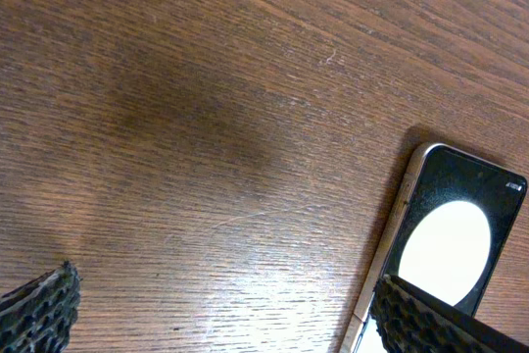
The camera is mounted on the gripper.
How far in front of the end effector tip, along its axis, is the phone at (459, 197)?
about 0.053 m
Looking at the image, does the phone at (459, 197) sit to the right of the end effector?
yes
